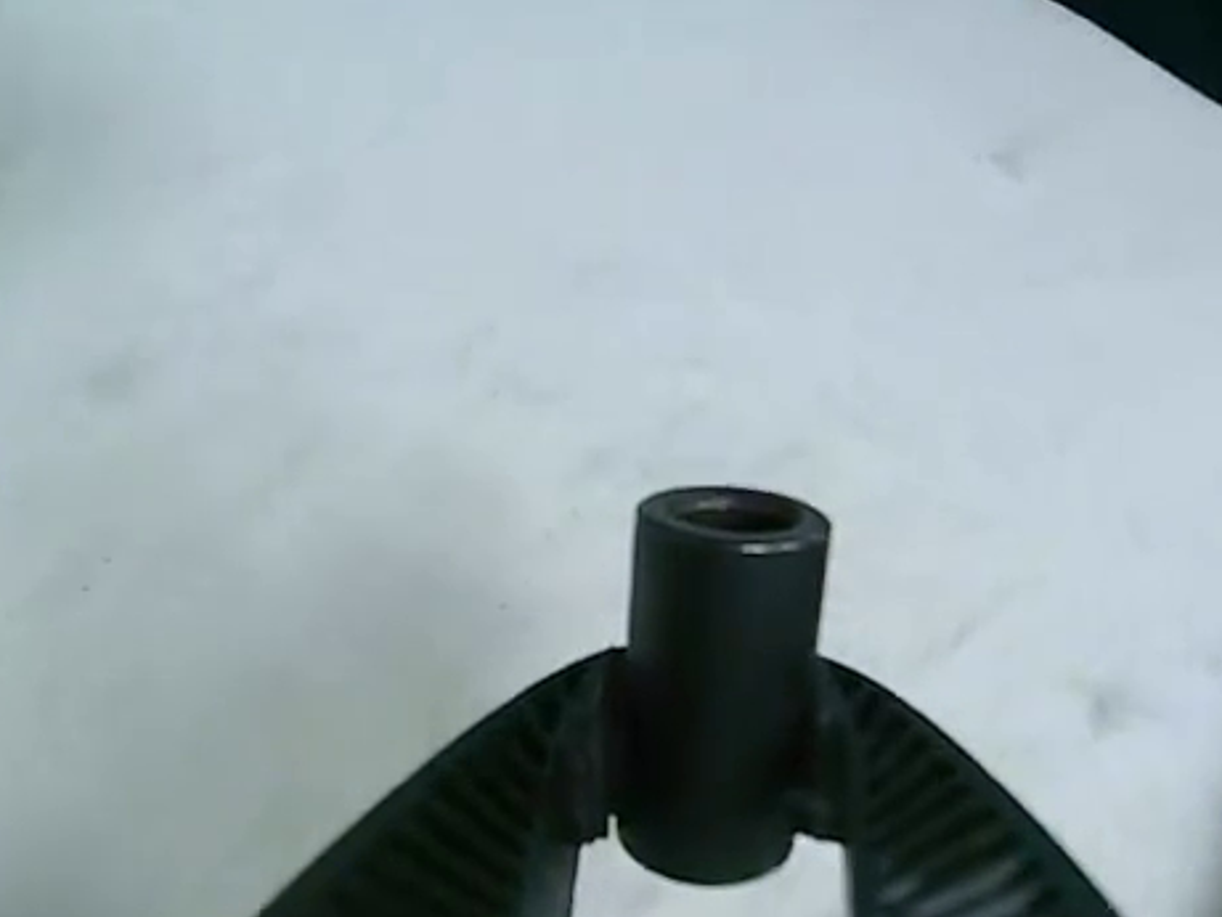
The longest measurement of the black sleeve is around 1.7 inches.
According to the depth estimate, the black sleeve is 4.7 inches from the camera.
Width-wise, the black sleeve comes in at 0.8 inches.
